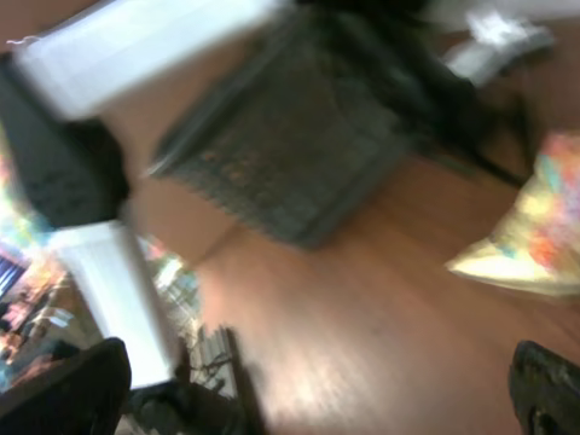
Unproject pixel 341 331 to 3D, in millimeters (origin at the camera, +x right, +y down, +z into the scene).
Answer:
(66, 146, 497)

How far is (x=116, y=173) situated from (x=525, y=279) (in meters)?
0.352

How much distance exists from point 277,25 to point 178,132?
0.649 feet

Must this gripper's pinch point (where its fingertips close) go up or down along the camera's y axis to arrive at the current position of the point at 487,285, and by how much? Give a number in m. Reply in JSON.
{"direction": "down", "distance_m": 0.035}

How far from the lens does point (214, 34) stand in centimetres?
28.6

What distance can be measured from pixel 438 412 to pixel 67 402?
0.352m

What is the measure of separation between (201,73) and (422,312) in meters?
0.582

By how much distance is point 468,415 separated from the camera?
1.069ft

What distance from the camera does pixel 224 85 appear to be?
1.759 feet

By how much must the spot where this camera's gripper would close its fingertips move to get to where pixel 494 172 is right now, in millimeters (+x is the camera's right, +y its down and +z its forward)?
(155, -70, 202)

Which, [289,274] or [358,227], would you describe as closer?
[358,227]

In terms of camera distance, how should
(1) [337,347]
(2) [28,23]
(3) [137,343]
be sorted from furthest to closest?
(2) [28,23], (1) [337,347], (3) [137,343]

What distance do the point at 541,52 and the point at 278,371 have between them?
59.8cm

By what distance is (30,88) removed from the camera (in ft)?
0.925

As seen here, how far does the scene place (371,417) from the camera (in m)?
0.391

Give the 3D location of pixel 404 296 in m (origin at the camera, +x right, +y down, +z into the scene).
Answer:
(0.136, 0.094, 0.457)

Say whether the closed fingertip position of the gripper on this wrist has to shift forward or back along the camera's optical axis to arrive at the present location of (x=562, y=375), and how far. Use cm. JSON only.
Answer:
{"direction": "back", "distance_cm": 2.3}

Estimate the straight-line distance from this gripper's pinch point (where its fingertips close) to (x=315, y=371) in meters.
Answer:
0.424

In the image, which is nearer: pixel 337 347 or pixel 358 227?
pixel 337 347

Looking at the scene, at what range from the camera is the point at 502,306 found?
36.2 centimetres

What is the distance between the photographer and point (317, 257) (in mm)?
640

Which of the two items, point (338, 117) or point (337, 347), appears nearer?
point (337, 347)

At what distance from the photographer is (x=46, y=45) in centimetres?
27.8

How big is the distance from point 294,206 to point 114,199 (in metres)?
0.335

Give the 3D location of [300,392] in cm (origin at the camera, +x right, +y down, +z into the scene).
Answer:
(1.3, 21.6, 48.4)

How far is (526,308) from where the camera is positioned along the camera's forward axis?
0.343m

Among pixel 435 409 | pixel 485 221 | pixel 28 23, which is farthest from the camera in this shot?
pixel 28 23
